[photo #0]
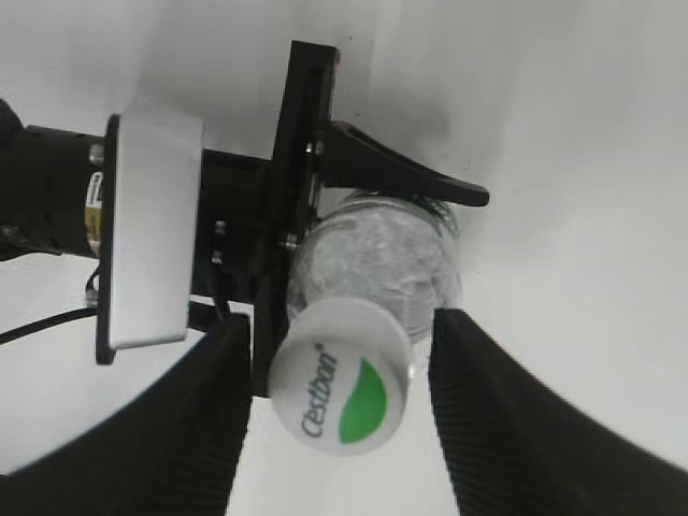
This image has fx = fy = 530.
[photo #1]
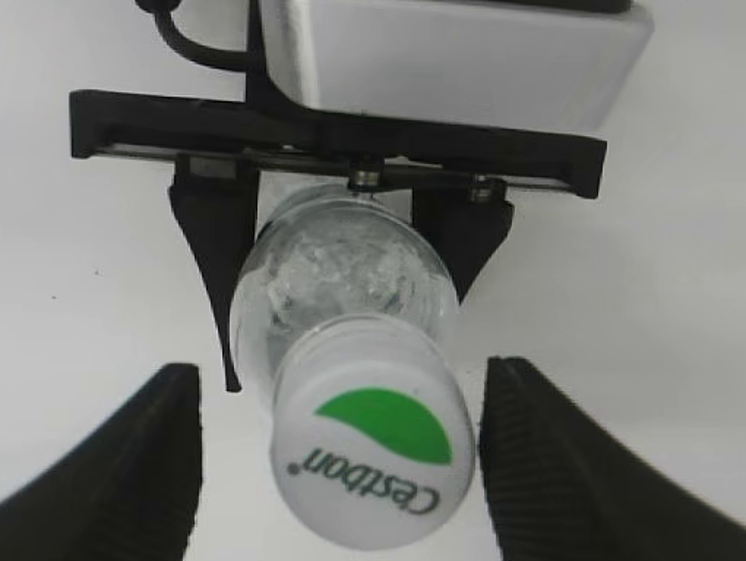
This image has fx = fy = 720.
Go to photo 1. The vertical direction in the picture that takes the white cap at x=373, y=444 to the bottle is up.
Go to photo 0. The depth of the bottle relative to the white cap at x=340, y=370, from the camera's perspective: farther.
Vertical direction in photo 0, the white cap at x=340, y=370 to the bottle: up.
